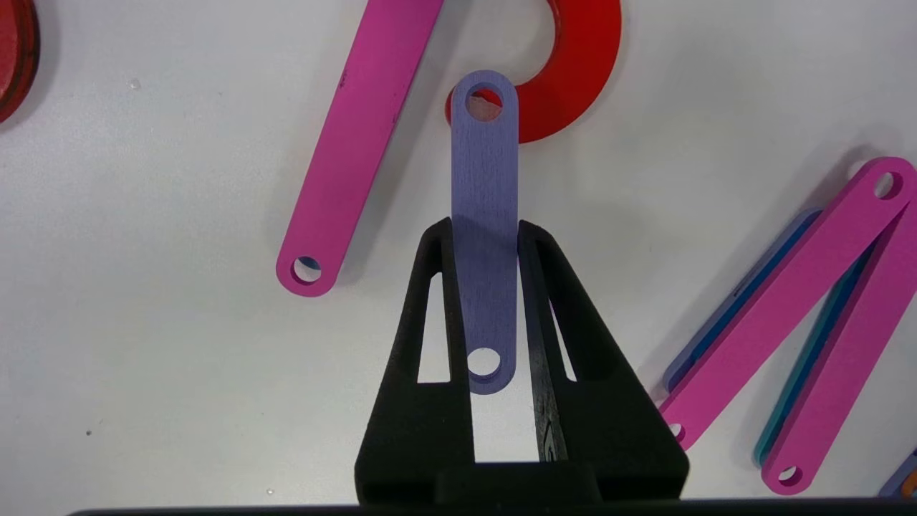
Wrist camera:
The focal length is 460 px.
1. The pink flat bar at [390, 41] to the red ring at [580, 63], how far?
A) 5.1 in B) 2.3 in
B)
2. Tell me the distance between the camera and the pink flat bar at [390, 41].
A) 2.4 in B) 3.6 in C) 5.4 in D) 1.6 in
C)
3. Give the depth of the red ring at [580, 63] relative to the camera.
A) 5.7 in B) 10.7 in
A)
